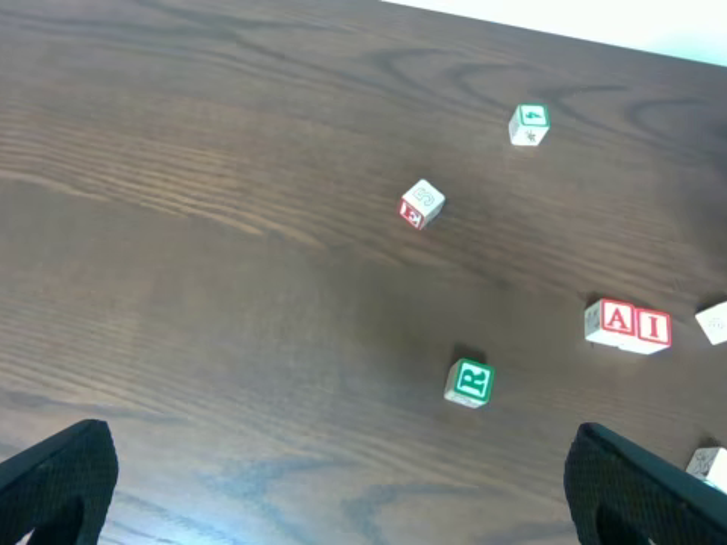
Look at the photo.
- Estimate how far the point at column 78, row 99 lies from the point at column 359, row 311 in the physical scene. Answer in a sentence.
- The point at column 78, row 99 lies at a distance from the point at column 359, row 311 of about 38.7 cm.
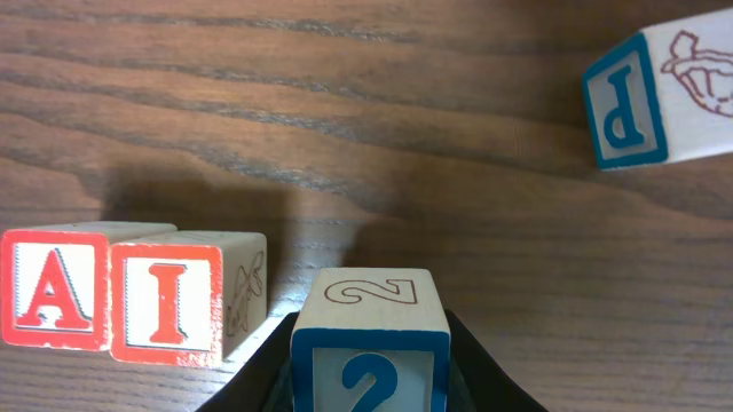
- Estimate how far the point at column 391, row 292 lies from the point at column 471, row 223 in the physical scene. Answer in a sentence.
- The point at column 391, row 292 lies at a distance from the point at column 471, row 223 of about 3.9 cm.
